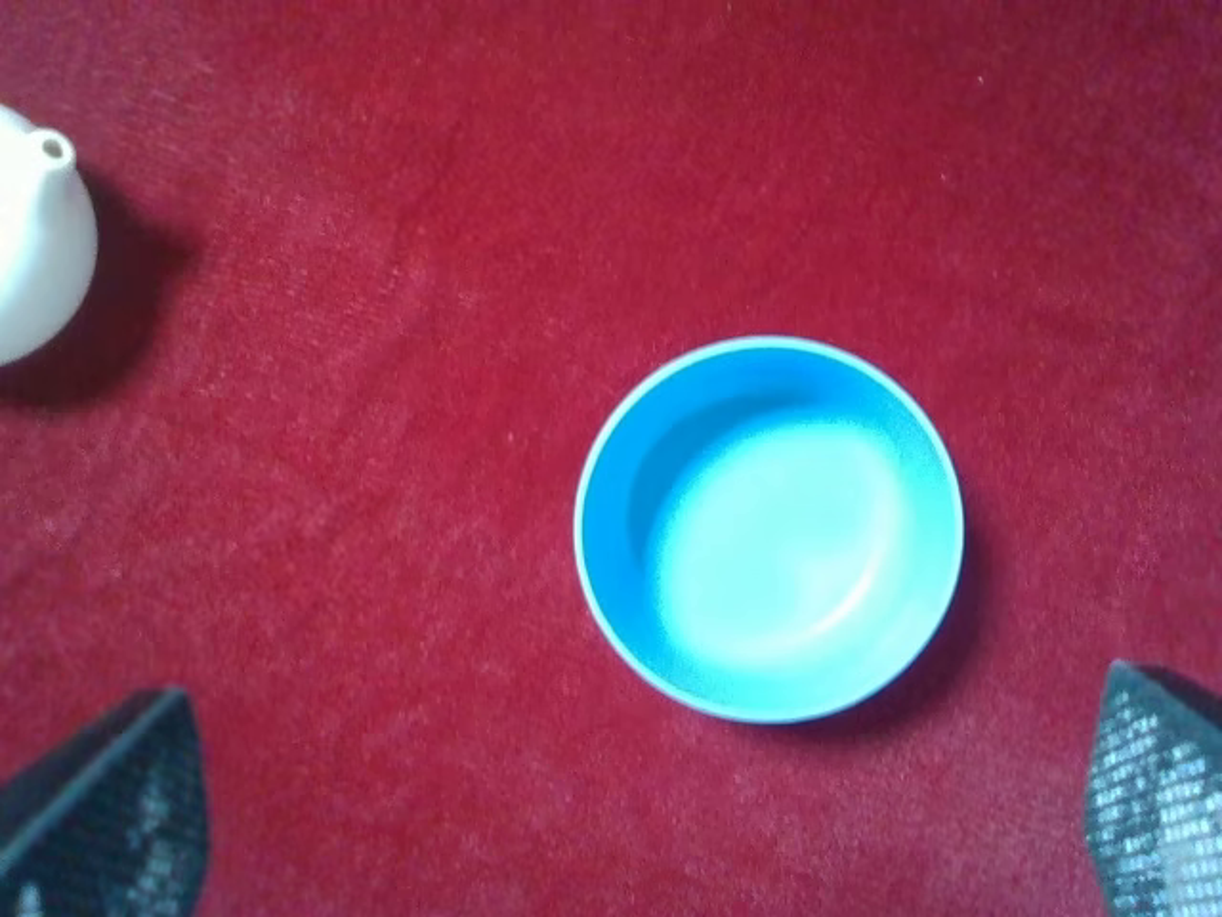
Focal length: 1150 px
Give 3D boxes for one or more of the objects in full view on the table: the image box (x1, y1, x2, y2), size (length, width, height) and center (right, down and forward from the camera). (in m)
blue bowl: [575, 336, 964, 722]; [0.112, 0.111, 0.052]; [0.047, 0.021, 0.370] m

